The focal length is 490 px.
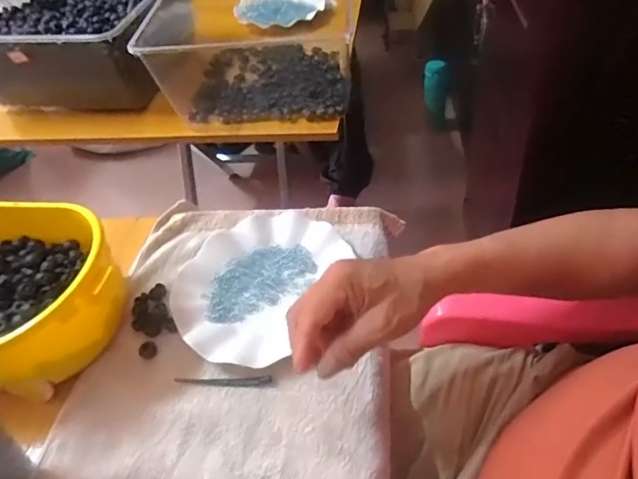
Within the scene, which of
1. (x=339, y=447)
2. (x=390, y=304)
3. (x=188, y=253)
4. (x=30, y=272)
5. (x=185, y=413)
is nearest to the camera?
(x=390, y=304)

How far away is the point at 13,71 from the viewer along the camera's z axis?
0.800m

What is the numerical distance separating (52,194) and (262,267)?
1.369 meters

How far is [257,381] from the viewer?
1.563 ft

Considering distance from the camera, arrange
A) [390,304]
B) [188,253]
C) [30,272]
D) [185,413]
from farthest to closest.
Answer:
[188,253] → [30,272] → [185,413] → [390,304]

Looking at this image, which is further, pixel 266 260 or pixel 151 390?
pixel 266 260

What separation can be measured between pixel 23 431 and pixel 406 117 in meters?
1.393

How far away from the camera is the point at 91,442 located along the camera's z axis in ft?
1.528

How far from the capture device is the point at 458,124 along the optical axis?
5.196ft

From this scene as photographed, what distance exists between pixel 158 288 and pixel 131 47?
327 millimetres

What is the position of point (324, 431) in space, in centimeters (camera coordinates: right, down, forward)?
(0.8, 16.2, 43.3)

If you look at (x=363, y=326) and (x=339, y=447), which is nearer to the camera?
(x=363, y=326)

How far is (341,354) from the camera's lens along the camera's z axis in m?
0.375

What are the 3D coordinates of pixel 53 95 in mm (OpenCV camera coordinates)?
(-417, -234, 836)

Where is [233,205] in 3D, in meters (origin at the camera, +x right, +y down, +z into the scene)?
(-0.234, -0.100, 1.442)

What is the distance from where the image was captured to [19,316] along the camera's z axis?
1.631 ft

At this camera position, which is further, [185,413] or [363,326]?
[185,413]

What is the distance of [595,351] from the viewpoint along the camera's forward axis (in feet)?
1.660

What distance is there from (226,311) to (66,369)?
0.470 ft

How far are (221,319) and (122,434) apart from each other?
0.411 ft

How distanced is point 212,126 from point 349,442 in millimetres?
530

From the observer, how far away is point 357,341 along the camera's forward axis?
1.219ft

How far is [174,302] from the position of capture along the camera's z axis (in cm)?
52.3
